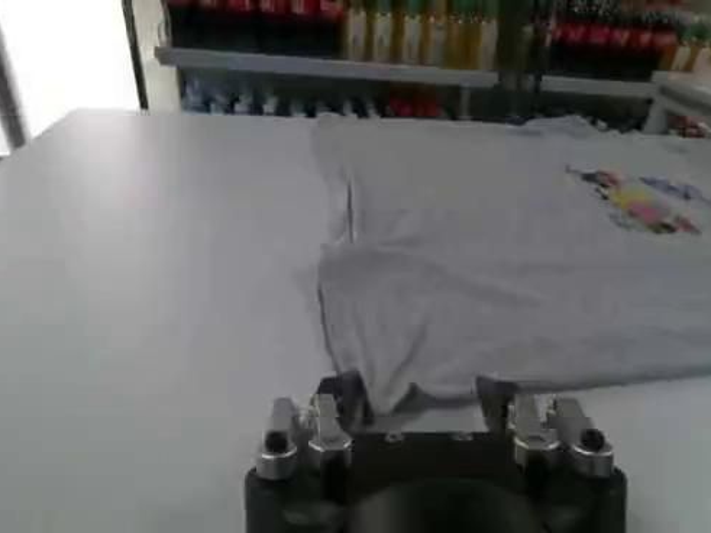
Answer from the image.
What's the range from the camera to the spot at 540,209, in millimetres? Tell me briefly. 422 millimetres from the camera.
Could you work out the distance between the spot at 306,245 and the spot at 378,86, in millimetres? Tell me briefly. 1250 millimetres
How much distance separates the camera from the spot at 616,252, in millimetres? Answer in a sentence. I'd estimate 363 millimetres.
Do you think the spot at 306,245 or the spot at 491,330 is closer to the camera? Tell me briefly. Closer: the spot at 491,330
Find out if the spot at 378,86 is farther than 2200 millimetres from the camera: No
